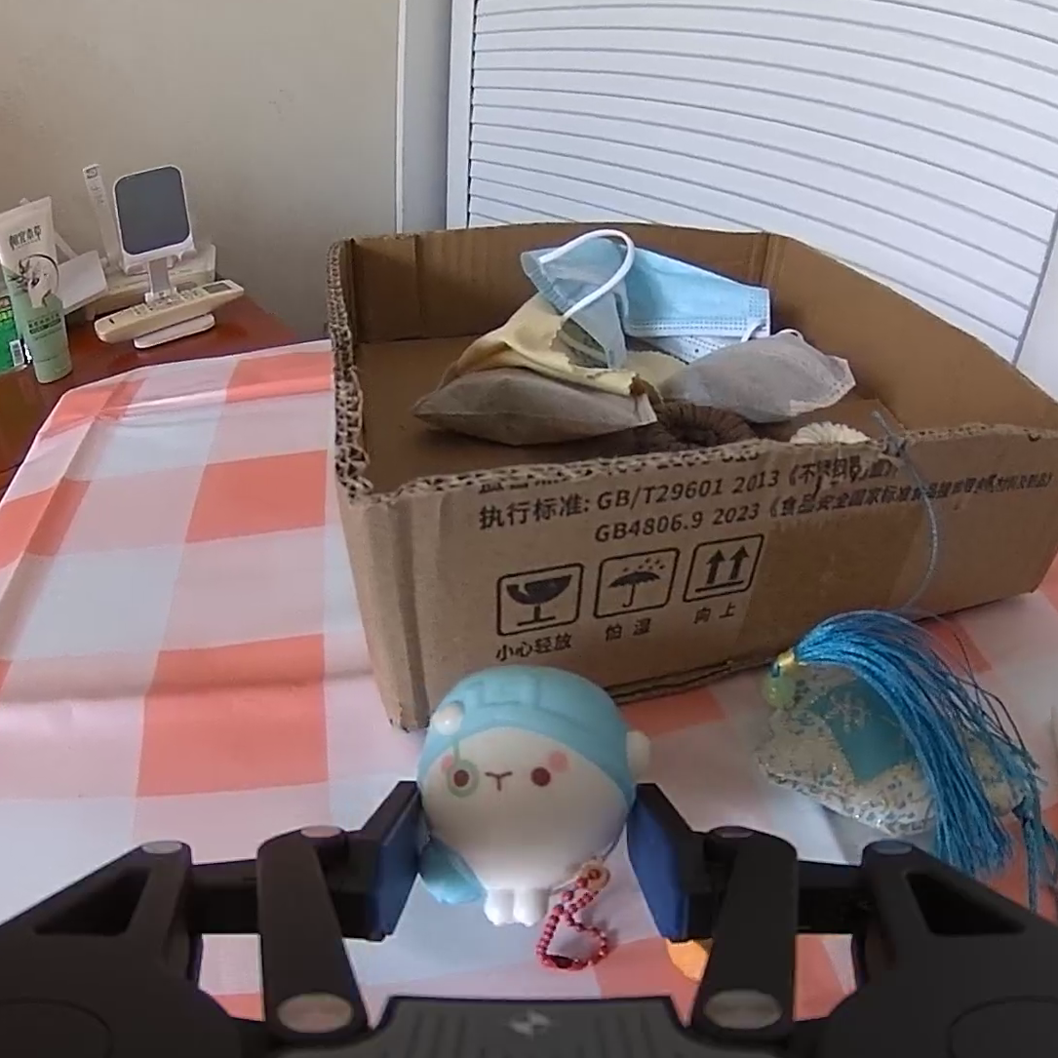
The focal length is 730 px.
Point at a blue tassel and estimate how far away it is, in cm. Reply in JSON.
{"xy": [917, 712], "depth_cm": 16.1}
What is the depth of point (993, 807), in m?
0.158
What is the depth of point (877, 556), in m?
0.192
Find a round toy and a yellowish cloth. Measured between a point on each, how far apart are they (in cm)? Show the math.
Round toy: pixel (527, 781), depth ~ 12.8 cm
Yellowish cloth: pixel (537, 347), depth ~ 26.1 cm
Gap in the image plane ~ 13.3 cm
Depth gap = 26.1 - 12.8 = 13.3 cm
Straight-line distance = sqrt(gap in the image plane**2 + depth gap**2) = sqrt(13.3**2 + 13.3**2) = 18.8 cm
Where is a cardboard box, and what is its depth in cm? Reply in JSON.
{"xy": [732, 556], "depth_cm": 17.6}
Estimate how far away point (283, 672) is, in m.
0.207
